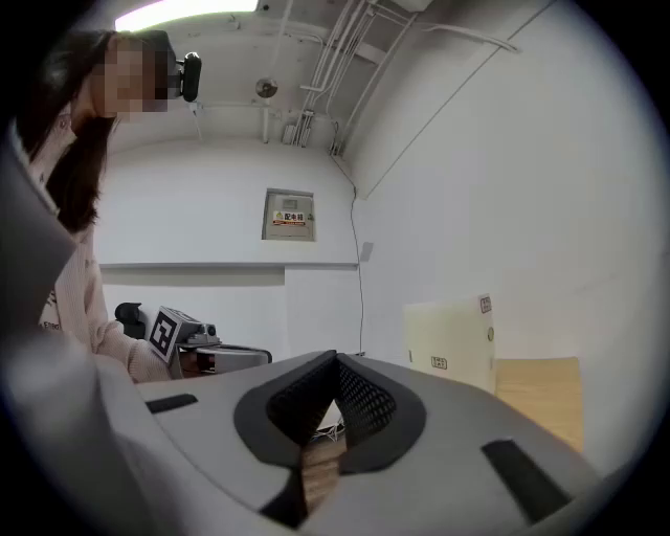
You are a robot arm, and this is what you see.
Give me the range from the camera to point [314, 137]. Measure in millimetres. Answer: roughly 1606 millimetres
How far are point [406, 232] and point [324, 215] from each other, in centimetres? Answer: roughly 77.7 centimetres
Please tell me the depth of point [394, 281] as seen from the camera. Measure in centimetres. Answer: roughly 115.0 centimetres
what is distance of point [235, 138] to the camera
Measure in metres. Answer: roughly 1.417 metres
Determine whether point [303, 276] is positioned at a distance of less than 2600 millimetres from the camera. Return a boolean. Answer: true
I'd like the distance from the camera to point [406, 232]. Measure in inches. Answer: roughly 40.7 inches
